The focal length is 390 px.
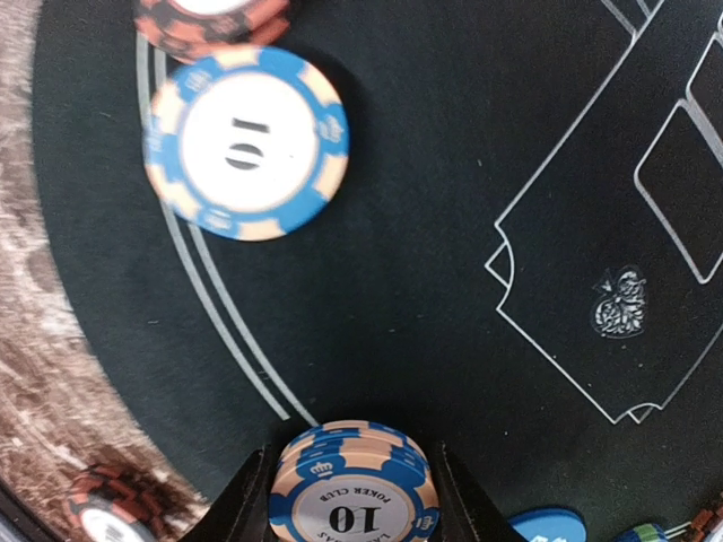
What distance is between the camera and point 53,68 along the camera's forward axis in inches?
3.14

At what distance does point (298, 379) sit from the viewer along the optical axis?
0.093 m

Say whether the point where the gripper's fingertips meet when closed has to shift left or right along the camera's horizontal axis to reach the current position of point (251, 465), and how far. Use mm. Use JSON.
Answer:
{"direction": "left", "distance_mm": 24}

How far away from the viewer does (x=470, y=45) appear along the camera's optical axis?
0.076m

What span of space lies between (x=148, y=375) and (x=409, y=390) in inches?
2.82

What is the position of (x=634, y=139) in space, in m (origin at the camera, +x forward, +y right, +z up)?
(0.077, 0.073, 0.034)

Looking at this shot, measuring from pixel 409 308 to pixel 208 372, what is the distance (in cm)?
5.4

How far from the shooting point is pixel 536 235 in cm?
8.4

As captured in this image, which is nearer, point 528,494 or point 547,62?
point 547,62

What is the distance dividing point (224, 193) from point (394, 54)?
0.048 meters

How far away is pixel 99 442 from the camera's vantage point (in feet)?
0.346

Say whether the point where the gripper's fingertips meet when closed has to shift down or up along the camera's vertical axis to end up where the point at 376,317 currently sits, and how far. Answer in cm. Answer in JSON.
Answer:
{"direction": "up", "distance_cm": 4.1}

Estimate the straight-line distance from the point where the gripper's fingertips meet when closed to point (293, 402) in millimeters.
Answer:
24

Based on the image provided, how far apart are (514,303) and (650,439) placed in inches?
3.06

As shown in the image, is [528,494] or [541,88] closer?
[541,88]

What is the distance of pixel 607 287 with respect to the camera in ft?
0.279

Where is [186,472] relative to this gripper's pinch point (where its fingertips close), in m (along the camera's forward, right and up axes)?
(0.009, -0.052, -0.011)

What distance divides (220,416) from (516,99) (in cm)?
11.0

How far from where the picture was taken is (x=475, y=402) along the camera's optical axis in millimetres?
92

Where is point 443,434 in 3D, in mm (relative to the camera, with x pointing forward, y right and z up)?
(95, 25, -43)

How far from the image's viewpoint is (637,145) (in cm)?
7.7

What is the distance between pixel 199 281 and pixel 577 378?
10.2 cm

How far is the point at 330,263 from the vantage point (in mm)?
87

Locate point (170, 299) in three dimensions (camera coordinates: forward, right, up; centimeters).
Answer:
(9.1, -4.6, -0.7)

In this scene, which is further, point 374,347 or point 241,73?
point 374,347
